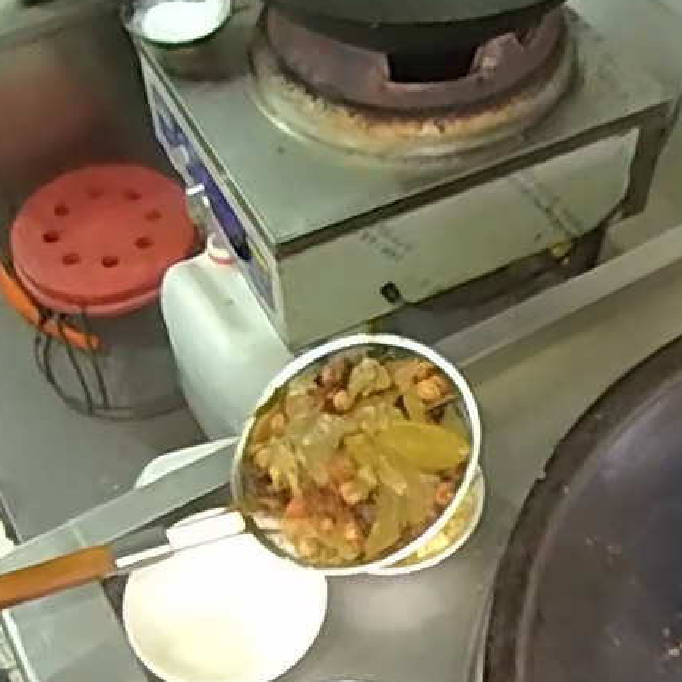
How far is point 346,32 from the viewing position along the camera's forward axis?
1.178 metres

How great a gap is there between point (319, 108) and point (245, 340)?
423mm

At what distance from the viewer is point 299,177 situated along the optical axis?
127.9 cm

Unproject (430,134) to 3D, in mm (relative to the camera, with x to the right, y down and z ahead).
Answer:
(106, -243, 1228)

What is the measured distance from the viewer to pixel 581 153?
1269 mm

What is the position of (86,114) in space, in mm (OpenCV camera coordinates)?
(-476, -422, 1949)

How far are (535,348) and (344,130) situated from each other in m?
0.406

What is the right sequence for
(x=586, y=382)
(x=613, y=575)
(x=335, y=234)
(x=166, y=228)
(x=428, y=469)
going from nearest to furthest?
(x=428, y=469), (x=613, y=575), (x=586, y=382), (x=335, y=234), (x=166, y=228)

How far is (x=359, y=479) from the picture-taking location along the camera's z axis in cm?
75.9

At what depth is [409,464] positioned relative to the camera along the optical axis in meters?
0.750

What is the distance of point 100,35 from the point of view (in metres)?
1.785

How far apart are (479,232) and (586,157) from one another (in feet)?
0.522

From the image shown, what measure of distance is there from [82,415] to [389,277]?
92.4 centimetres

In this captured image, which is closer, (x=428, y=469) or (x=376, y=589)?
(x=428, y=469)

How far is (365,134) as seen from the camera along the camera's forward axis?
1225mm

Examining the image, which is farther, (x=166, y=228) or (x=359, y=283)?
(x=166, y=228)

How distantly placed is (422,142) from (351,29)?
15.4cm

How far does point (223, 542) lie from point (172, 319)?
897 mm

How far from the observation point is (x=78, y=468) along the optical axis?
1892mm

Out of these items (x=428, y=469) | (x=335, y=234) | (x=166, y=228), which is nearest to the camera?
(x=428, y=469)

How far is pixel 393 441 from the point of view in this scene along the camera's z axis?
0.751 metres

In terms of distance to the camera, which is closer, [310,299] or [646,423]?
[646,423]

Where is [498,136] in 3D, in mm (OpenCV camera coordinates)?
(188, -245, 1244)
